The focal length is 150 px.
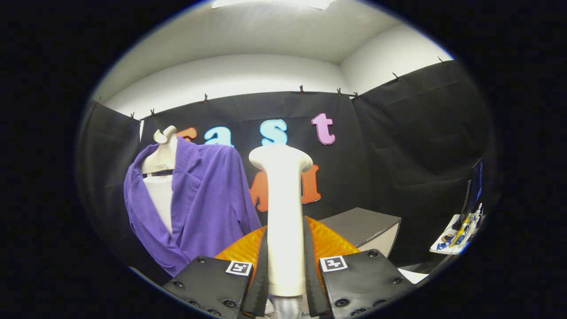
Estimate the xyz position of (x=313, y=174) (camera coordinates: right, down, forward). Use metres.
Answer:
(0.180, 0.073, 0.976)

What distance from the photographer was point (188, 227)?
238 mm

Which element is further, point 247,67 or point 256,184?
point 247,67

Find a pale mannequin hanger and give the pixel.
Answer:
(161, 153)

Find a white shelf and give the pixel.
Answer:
(449,229)

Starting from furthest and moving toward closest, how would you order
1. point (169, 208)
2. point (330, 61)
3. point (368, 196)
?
1. point (330, 61)
2. point (368, 196)
3. point (169, 208)

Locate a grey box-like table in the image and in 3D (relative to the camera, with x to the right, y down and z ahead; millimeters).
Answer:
(361, 226), at (312, 295, 507)

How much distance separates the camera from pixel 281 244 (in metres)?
0.10

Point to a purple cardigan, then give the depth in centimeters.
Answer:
(208, 204), 26.8 centimeters

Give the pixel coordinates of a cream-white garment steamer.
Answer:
[283,212]

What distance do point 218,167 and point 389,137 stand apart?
1182 millimetres

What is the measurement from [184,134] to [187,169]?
771 mm

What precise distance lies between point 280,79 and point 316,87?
18.08 inches

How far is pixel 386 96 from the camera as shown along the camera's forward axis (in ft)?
2.79

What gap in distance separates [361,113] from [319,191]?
0.88 meters

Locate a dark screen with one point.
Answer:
(474,190)

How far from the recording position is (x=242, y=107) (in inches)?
35.62

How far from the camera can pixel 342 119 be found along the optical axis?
104.3 centimetres

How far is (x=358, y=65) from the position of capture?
4.488ft

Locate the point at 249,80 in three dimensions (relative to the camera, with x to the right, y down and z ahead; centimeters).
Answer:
(-43.1, -109.0, 132.9)

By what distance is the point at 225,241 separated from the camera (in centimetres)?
25.6

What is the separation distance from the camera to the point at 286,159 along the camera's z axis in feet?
0.59

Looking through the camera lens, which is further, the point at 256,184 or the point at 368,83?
the point at 368,83
